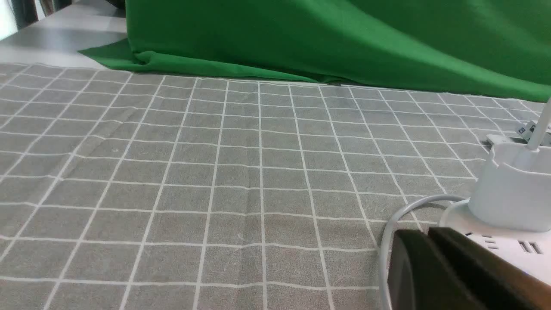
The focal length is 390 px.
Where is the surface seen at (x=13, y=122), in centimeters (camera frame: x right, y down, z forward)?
(-31.0, -4.3, 45.9)

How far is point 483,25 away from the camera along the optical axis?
589 mm

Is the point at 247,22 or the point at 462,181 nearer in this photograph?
the point at 462,181

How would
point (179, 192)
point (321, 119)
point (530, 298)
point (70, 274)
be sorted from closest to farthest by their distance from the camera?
point (530, 298) < point (70, 274) < point (179, 192) < point (321, 119)

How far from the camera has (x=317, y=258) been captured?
32.0 cm

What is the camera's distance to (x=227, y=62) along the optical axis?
61.7 cm

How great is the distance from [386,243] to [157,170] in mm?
235

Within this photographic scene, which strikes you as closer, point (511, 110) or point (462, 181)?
point (462, 181)

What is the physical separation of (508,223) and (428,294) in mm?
295

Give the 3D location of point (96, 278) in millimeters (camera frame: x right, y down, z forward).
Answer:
(-132, 87, 286)

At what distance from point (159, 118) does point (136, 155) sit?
0.088m

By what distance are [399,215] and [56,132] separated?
386 mm

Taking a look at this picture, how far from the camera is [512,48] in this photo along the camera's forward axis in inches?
24.13

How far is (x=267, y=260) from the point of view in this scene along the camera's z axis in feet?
1.030

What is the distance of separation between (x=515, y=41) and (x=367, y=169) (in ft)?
1.226

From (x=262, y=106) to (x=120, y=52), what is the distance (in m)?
0.284

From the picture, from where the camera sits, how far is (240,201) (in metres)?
0.370

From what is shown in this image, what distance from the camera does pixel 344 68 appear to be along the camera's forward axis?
0.608 meters

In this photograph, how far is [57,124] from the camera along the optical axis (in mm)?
461

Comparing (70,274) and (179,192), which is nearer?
(70,274)

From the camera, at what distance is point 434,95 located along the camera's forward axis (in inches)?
24.82

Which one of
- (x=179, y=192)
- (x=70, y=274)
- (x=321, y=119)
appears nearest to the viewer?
(x=70, y=274)

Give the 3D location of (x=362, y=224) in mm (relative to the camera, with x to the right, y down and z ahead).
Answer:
(79, 60, 361)
